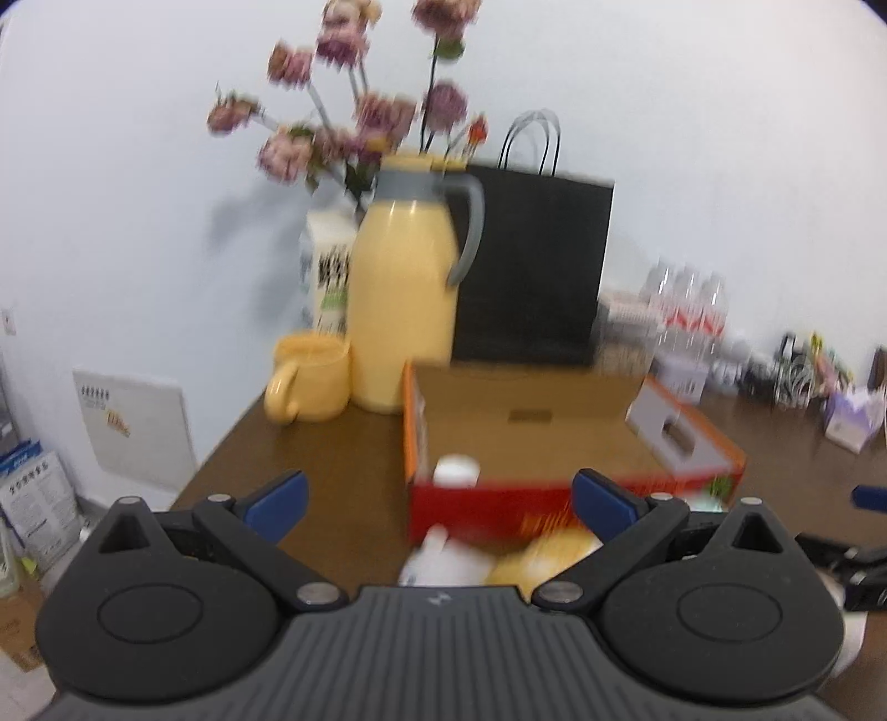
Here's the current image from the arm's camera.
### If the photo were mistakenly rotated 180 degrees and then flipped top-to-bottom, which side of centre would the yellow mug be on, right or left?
Right.

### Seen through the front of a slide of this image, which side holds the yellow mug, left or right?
Left.

